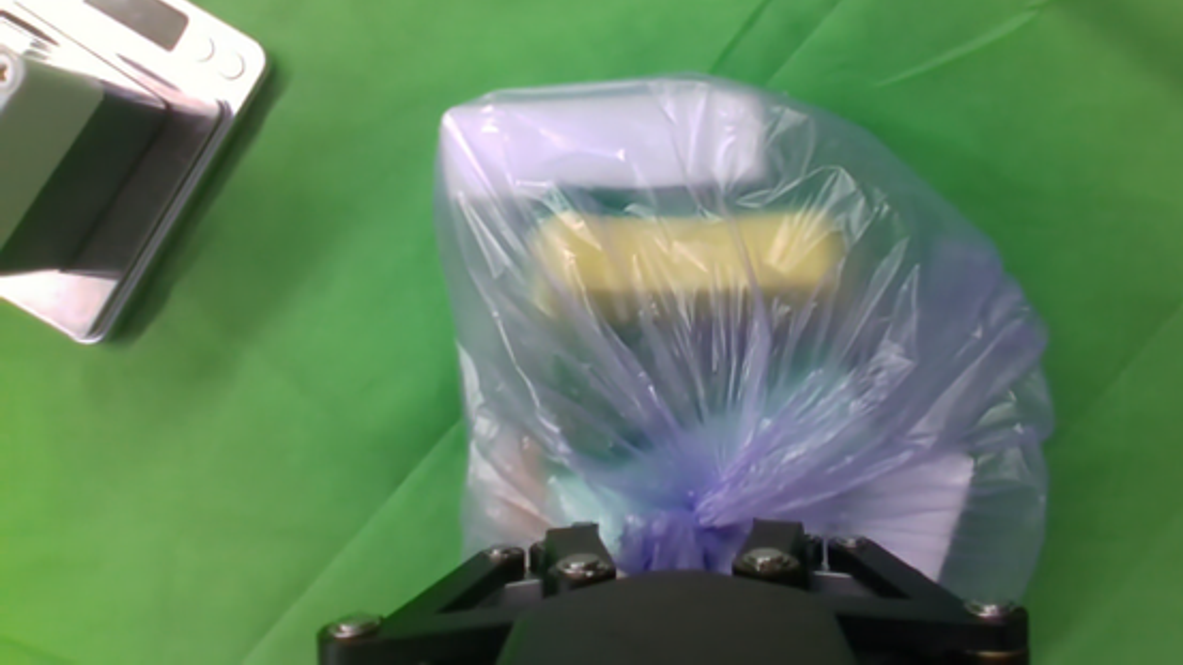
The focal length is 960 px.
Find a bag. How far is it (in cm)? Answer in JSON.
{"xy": [754, 336], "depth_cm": 25.2}
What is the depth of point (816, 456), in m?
0.25
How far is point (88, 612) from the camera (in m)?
0.37
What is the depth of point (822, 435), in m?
0.25
